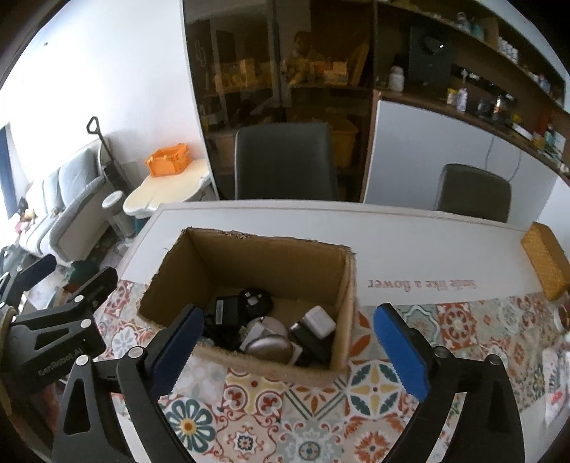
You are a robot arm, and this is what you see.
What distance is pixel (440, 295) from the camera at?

Around 14.1 inches

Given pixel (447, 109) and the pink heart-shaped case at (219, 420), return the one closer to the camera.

Not in this picture

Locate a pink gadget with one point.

Can't see any pink gadget

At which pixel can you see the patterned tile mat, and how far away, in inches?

(374, 384), 10.5 inches

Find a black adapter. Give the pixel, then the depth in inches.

(255, 299), 13.5 inches

